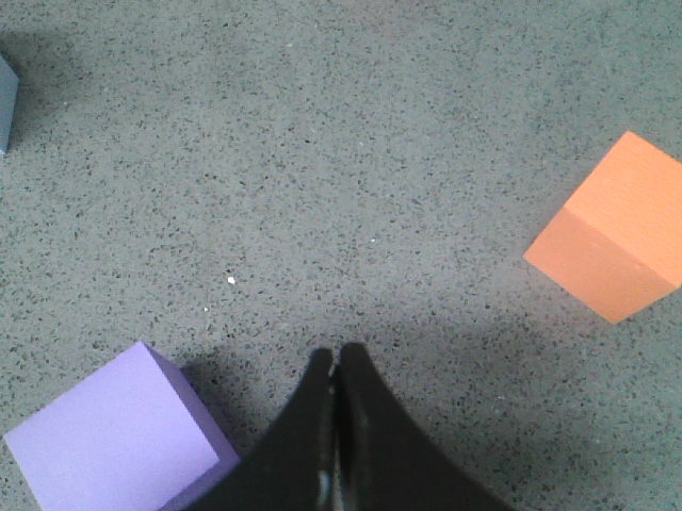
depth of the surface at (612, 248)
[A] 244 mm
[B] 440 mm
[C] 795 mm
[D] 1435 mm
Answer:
[A]
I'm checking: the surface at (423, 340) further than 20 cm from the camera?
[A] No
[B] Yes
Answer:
[B]
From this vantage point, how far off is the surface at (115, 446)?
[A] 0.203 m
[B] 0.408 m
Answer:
[A]
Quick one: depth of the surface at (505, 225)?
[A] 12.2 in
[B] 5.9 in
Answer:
[A]
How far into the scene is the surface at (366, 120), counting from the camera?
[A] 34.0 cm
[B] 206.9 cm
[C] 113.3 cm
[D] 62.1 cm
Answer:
[A]
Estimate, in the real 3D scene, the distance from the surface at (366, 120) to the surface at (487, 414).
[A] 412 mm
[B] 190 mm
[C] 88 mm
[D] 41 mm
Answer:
[B]
